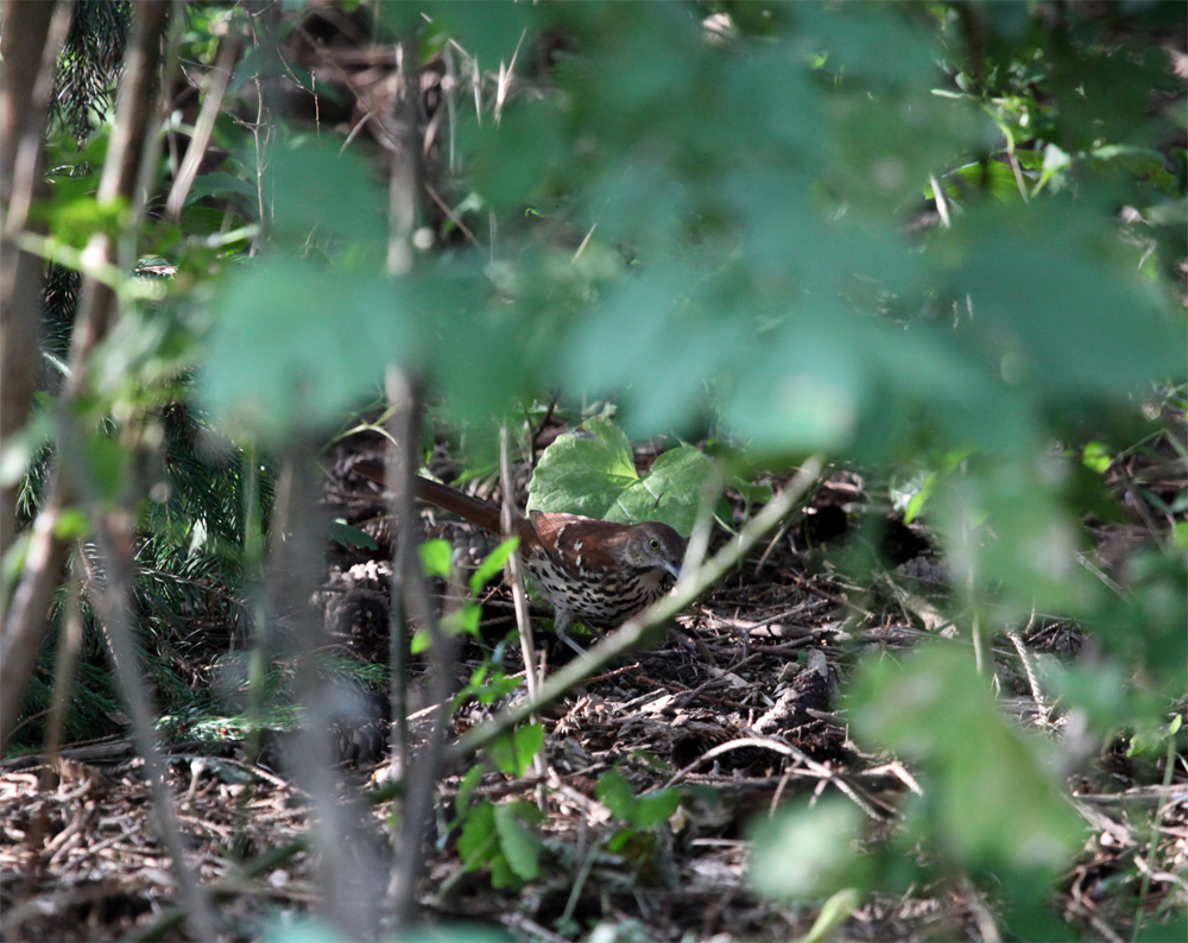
<question>Tell me the distance from the camera to the green leaf at (x=967, y=760). Roughly is fine.</question>
<answer>60 cm</answer>
<question>Tell me the distance from the camera to the spot at (x=626, y=596). Roughly is fine.</question>
<answer>135 cm</answer>
<question>Tell me the distance from the camera to the small green leaf at (x=615, y=480). Roughly is fine.</question>
<answer>132 cm</answer>
<question>Tell me the distance from the camera to the bird at (x=574, y=556). Roughly is fine.</question>
<answer>137 cm</answer>
<question>Tell me the distance from the camera to the spot at (x=20, y=330). Roughly is fine.</question>
<answer>75 cm</answer>
<question>Tell me the distance from the camera to the spot at (x=713, y=169). Roughly is fine.</question>
<answer>60 cm</answer>
